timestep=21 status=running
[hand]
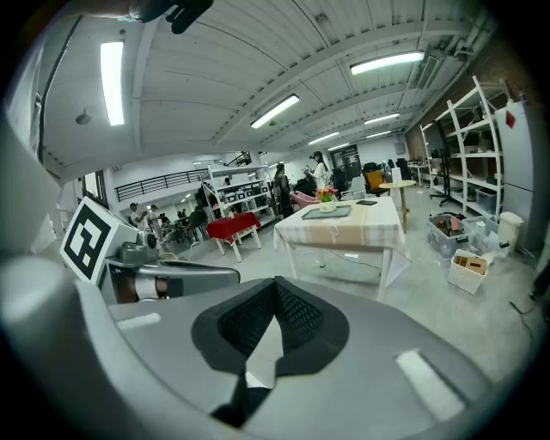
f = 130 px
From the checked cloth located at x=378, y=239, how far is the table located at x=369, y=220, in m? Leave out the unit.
0.11

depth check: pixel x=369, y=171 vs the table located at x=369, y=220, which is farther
pixel x=369, y=171

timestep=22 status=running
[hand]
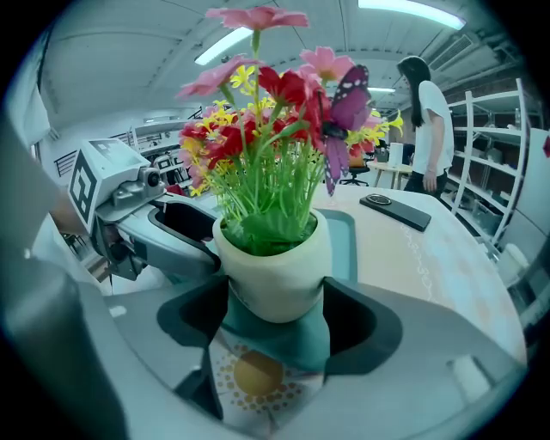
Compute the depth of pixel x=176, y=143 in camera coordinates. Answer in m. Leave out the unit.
1.90

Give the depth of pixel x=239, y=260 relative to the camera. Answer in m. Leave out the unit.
0.08

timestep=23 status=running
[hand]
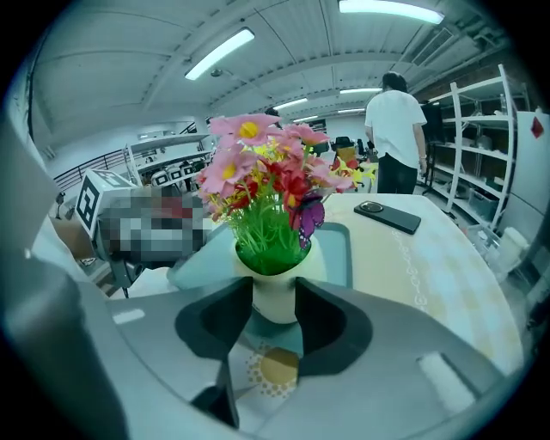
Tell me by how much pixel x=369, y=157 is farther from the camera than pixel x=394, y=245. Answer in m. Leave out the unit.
1.12

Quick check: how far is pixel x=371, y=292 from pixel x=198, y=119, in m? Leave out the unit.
4.50

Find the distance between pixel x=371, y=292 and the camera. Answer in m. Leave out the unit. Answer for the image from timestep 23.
0.14

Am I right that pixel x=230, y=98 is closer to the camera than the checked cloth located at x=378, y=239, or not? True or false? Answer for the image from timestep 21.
False.

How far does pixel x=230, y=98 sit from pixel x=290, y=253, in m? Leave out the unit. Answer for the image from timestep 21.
2.85

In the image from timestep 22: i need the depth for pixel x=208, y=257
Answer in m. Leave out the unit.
0.11

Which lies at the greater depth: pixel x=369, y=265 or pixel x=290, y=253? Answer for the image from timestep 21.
pixel x=369, y=265

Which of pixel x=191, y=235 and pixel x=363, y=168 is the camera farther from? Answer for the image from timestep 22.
pixel x=363, y=168

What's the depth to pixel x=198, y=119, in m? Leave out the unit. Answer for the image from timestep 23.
2.84

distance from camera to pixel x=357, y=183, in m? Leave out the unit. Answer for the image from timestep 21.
2.82

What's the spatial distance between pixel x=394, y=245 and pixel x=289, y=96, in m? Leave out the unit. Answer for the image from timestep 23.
5.31

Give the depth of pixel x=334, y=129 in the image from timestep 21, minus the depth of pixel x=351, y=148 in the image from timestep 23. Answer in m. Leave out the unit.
2.10

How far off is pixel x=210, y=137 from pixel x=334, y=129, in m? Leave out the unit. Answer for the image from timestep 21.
4.72

